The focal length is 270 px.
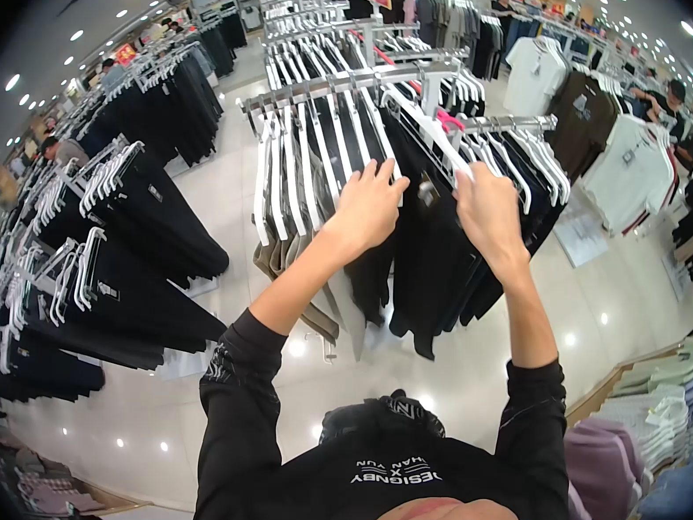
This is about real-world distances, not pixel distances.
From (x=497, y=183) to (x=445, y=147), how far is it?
0.113m

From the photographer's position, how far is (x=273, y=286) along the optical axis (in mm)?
329

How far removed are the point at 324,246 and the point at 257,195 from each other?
7.30 inches

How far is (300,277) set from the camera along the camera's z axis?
310 millimetres

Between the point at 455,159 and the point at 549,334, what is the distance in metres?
0.274

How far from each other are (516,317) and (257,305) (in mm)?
331

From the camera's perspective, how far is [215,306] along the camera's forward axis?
1.890 meters

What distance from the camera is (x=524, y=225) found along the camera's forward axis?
699 millimetres

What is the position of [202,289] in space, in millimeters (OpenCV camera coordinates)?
(-1162, 230, 1945)

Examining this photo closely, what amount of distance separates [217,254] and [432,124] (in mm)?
1863

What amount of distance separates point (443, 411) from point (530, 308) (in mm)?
1502

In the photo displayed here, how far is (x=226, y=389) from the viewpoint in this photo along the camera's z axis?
278 mm

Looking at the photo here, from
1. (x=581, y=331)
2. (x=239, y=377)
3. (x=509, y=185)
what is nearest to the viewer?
(x=509, y=185)

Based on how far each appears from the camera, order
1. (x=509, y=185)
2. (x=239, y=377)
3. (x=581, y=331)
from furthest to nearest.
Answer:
(x=581, y=331) > (x=239, y=377) > (x=509, y=185)

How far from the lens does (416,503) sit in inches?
3.47

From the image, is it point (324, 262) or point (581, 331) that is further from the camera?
point (581, 331)

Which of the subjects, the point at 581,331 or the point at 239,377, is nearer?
the point at 239,377

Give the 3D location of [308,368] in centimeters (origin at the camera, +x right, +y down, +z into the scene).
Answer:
(-24.4, 68.2, 160.4)

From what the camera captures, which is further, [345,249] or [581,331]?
[581,331]

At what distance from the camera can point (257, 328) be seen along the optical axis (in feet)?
1.049

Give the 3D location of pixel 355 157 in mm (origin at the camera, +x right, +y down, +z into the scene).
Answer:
(14, -177, 445)

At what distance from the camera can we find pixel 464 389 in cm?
139.0

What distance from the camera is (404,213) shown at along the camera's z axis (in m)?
0.547
